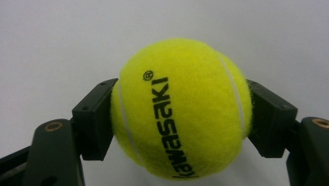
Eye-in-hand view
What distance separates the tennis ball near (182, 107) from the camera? From the viewpoint of this photo, the tennis ball near (182, 107) is 6.4 cm away.
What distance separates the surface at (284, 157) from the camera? From the viewpoint of this photo, the surface at (284, 157) is 12.2 cm away.
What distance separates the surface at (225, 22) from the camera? From the viewpoint of this photo, the surface at (225, 22) is 14.7 cm away.
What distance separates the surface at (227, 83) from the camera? From the viewpoint of this photo, the surface at (227, 83) is 6.7 cm away.
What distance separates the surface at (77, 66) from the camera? From the viewpoint of this photo, the surface at (77, 66) is 15.7 cm away.
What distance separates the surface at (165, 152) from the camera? From the viewpoint of this photo, the surface at (165, 152) is 6.8 cm away.
